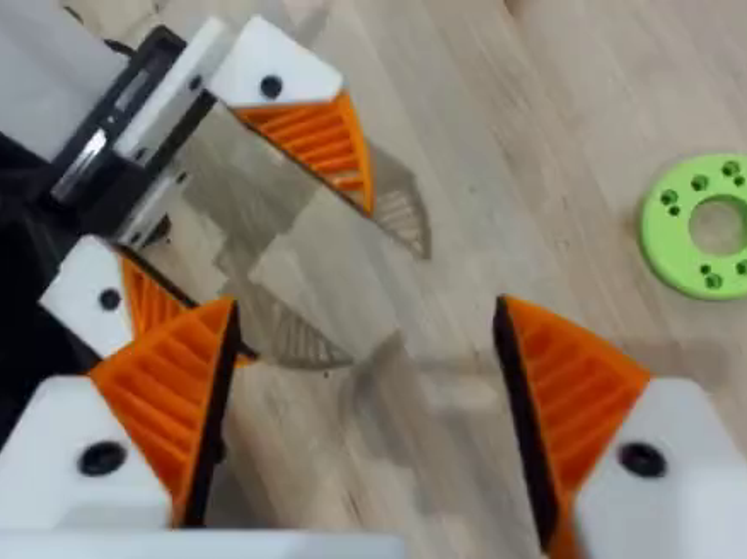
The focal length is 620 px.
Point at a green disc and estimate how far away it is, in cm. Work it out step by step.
Pixel: (727, 178)
Endpoints: (721, 155), (721, 299)
Size in the image = 299 - 155 = 144 px
Real size ≈ 8.7 cm
Depth = focal length × real size / size in the image = 620 × 8.7 / 144 = 37.5 cm
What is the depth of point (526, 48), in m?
0.426
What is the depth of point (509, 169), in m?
0.426
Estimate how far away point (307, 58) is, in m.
0.278
